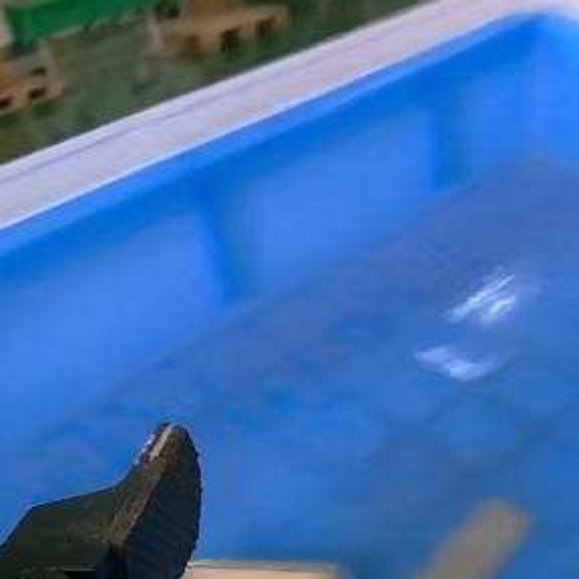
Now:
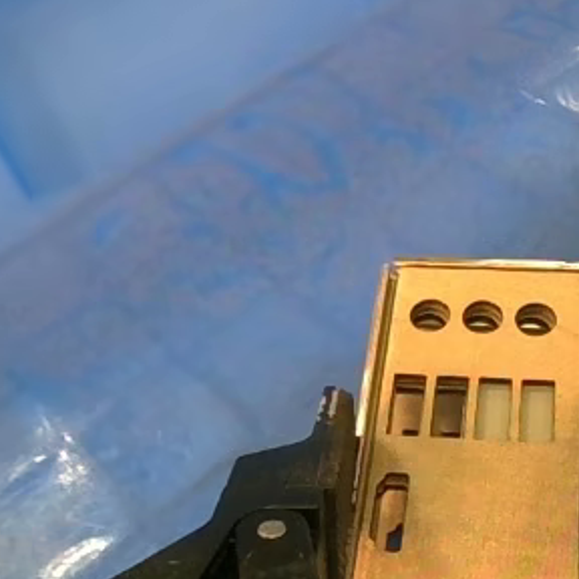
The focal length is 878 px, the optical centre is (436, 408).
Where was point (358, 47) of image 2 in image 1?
[217, 349]
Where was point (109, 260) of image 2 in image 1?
out of view
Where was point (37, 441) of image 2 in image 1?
out of view
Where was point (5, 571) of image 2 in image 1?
out of view
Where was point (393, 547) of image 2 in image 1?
out of view
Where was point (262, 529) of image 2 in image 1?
on the gripper
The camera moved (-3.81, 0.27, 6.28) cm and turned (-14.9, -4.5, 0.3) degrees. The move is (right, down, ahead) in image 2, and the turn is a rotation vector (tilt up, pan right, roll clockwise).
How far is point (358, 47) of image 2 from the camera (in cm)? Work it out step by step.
Match in image 1: (217, 349)
Lens distortion: small
With the camera's turn undone = (217, 349) rotated by (14.9, 4.5, -0.3) degrees = (279, 114)
Shift in x = 279 - 358 = -79 px
Pixels from centre = 279 - 436 = -157 px
Depth = (focal length * move right - pixels from centre * move ahead) / shift = (878 * (-3.81) - (-157) * 6.28) / (-79) = (-3345.18 - (-985.96)) / (-79) = -2359.22 / (-79) = 29.9 cm
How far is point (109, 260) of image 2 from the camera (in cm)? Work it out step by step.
Match in image 1: out of view, so can't triangulate
Estimated depth ≈ 24.6 cm
